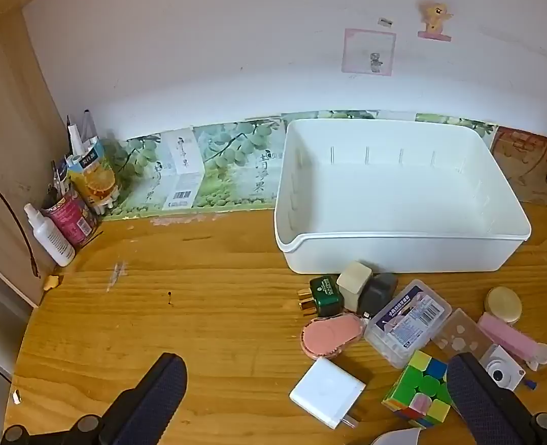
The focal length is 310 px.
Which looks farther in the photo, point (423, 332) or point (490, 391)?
point (423, 332)

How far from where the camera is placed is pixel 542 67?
0.316 m

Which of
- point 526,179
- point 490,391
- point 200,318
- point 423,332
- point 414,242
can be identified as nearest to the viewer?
point 490,391

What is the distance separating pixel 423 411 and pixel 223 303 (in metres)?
0.262

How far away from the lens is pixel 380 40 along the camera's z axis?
0.370 metres

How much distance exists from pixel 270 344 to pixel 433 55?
452 millimetres

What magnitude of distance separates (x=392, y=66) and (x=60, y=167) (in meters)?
0.508

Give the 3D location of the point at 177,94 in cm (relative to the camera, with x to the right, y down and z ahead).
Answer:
(-16.0, -21.1, 46.3)

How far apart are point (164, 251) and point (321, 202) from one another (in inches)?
9.83

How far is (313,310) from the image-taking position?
1.083ft

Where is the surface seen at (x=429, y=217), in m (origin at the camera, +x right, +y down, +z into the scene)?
(0.229, -0.013, 0.422)

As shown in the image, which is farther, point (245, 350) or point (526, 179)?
point (526, 179)

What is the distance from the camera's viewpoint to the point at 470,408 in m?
0.070

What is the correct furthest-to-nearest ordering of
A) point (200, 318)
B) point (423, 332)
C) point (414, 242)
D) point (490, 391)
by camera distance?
point (200, 318), point (414, 242), point (423, 332), point (490, 391)

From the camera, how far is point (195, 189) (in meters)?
0.542

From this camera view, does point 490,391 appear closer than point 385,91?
Yes

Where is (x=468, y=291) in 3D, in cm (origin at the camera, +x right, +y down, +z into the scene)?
(24.7, 8.2, 33.3)

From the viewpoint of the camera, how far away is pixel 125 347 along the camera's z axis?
35.1 cm

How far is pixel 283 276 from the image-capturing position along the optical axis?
392mm

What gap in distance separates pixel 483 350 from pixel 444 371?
0.268ft

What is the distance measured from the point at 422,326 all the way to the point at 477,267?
0.419 ft

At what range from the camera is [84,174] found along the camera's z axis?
47.3cm

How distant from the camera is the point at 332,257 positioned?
34.6 centimetres
